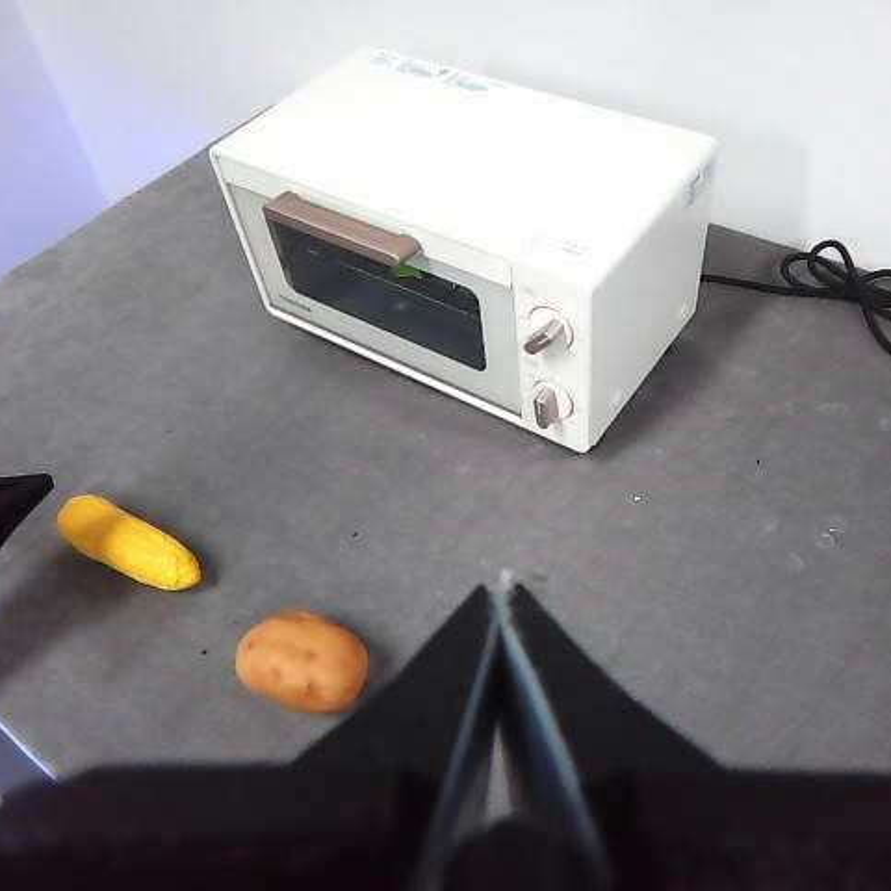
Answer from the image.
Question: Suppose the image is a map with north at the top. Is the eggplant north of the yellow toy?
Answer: yes

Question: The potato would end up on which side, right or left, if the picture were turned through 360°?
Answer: left

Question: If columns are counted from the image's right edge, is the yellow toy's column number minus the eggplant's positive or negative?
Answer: positive

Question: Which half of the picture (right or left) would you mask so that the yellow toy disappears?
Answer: left

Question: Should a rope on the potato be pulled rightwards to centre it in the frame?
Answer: yes

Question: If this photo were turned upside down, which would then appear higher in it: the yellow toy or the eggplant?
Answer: the yellow toy

